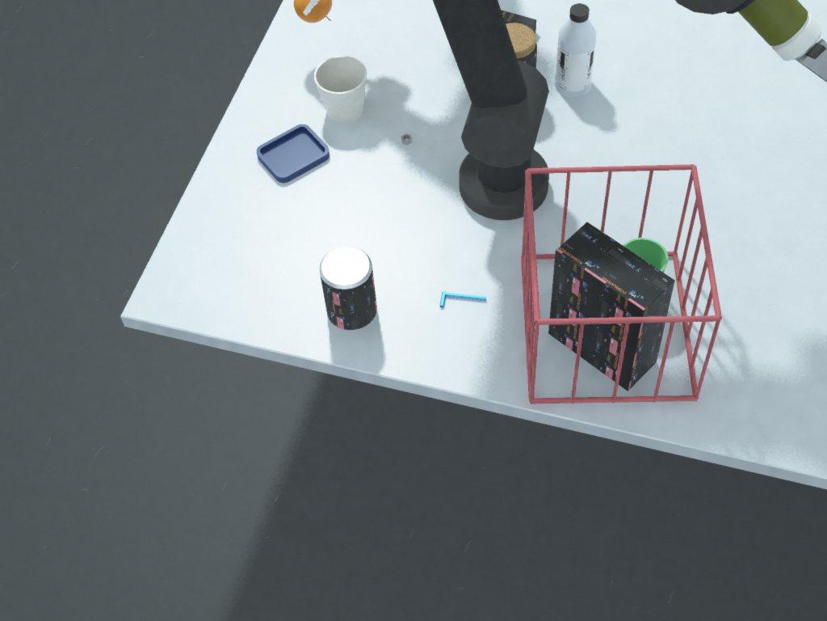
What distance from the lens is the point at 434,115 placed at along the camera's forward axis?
200.1 centimetres

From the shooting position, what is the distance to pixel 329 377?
256.5 cm

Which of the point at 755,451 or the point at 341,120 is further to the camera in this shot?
the point at 341,120

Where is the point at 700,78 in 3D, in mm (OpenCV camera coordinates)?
(476, -383, 2022)

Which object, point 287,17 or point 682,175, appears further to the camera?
point 287,17

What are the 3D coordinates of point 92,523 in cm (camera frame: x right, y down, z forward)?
(-63.0, 41.8, 239.6)

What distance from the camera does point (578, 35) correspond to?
1.909m

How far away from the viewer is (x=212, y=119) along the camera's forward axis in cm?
300.4

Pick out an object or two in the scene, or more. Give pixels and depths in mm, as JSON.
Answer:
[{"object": "cup", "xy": [342, 87], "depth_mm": 2014}, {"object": "box", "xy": [611, 293], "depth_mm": 1554}]

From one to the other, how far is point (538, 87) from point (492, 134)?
0.101 meters

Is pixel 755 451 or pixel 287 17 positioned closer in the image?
pixel 755 451

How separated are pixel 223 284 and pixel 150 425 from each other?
79.0cm

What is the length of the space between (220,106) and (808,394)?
1808mm

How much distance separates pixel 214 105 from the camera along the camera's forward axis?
3.031m

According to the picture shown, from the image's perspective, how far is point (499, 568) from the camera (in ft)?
7.568

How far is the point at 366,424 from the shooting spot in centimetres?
249.5

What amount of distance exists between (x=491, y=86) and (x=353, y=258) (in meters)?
0.304

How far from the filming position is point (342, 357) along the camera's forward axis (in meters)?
1.739
